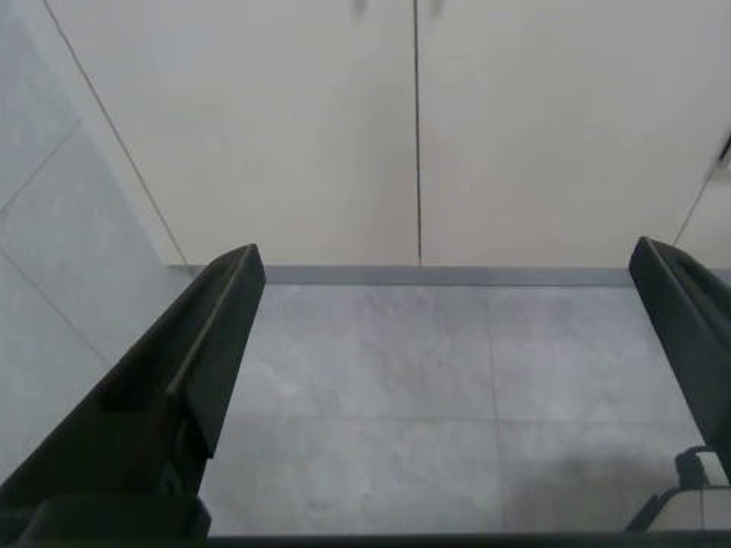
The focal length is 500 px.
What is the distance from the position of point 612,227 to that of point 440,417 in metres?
0.431

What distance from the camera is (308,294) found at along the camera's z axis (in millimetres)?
1026

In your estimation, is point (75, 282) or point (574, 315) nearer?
point (75, 282)

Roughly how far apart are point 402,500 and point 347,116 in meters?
0.574

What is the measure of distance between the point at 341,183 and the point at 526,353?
1.494 ft

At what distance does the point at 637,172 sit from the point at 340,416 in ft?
2.018

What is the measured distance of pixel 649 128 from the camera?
637 mm

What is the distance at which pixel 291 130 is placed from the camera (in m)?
0.701

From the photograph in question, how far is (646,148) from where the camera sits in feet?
2.169

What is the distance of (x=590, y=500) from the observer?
0.719 meters

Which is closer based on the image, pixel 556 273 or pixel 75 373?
pixel 75 373

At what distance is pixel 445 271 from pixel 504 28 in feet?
1.653

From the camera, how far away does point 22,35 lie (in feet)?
2.018

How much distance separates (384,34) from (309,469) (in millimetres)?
646

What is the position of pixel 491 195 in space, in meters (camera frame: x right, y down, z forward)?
(0.198, -0.123, 0.756)

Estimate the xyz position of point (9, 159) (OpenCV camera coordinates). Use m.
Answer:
(-0.406, -0.132, 0.602)

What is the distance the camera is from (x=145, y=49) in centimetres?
63.3

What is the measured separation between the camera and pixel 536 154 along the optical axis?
2.266 ft

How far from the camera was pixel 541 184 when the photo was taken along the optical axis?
730 mm

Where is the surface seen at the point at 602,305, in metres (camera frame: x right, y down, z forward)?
(0.471, 0.061, 0.934)

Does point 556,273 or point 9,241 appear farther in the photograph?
point 556,273
